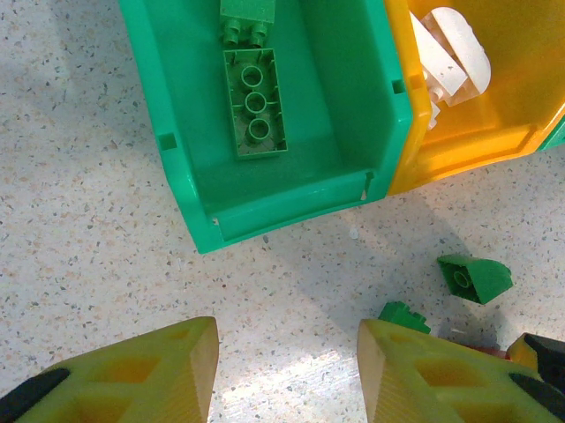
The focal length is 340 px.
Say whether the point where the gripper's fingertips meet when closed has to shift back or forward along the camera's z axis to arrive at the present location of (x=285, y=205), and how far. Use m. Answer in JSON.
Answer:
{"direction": "forward", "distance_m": 0.100}

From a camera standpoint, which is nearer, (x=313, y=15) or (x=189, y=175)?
(x=189, y=175)

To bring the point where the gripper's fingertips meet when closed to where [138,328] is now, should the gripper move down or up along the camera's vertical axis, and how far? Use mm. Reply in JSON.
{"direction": "down", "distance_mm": 40}

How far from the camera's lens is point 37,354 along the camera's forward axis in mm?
203

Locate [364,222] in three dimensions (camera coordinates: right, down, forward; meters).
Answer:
(0.059, 0.008, 0.248)

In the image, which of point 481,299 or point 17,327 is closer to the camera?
point 17,327

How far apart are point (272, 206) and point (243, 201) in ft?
0.065

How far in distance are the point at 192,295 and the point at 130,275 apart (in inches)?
1.59

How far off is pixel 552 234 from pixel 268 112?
25.8 centimetres

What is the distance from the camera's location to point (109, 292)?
0.212 m

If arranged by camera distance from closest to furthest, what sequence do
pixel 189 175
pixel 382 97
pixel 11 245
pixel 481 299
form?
1. pixel 189 175
2. pixel 382 97
3. pixel 11 245
4. pixel 481 299

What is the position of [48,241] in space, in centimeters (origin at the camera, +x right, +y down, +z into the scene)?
(-14.1, 1.9, 20.5)

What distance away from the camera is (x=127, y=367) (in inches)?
2.77

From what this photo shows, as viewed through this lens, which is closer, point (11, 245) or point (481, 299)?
point (11, 245)

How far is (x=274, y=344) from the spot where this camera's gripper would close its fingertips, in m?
0.152

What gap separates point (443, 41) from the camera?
224 mm

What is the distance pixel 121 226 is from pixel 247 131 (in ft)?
0.322

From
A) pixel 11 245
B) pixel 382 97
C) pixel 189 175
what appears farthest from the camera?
pixel 11 245

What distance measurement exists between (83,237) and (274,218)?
0.119m

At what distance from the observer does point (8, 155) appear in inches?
7.87

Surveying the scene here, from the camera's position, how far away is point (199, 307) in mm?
224

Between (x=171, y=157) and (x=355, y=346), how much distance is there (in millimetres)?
186

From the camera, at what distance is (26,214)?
202 millimetres

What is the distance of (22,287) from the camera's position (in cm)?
20.2

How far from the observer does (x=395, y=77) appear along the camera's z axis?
166 millimetres

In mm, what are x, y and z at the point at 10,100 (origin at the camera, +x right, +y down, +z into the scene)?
(-160, -65, 200)

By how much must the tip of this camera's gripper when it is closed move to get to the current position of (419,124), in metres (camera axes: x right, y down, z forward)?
(0.067, -0.077, 0.078)
